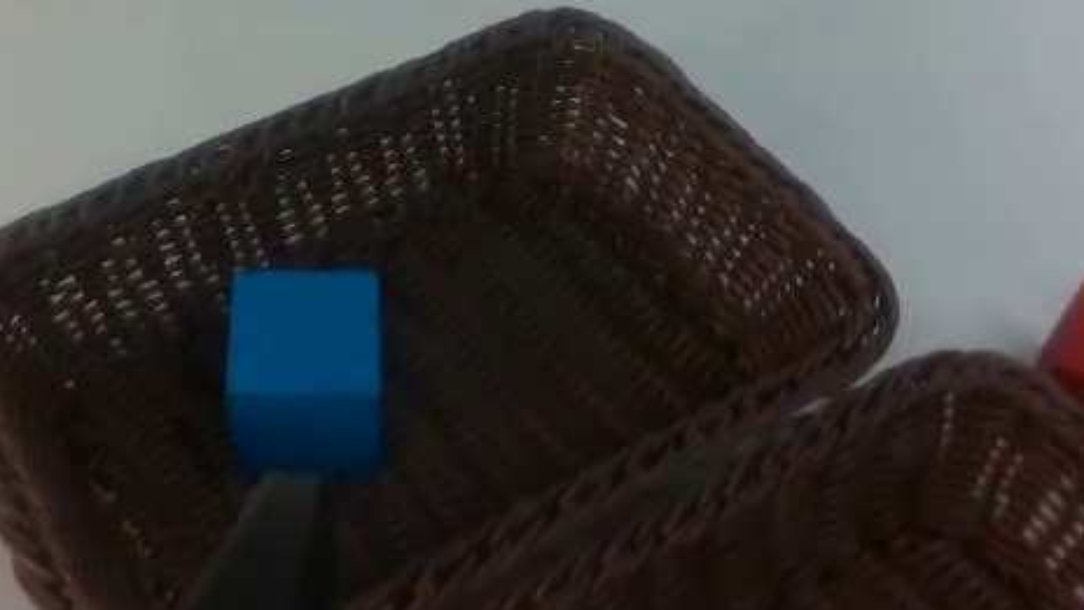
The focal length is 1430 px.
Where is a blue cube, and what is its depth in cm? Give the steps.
Location: (304, 328)
Opposite edges: (227, 373), (379, 373)
Size in the image = 379 - 227 = 152 px
Real size ≈ 4.8 cm
Depth = focal length · real size / size in the image = 1430 · 4.8 / 152 = 45.2 cm
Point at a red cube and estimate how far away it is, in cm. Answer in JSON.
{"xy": [1078, 356], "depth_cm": 48.8}
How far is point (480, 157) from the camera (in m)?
0.573
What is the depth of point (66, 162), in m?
0.603
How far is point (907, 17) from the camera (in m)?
0.672
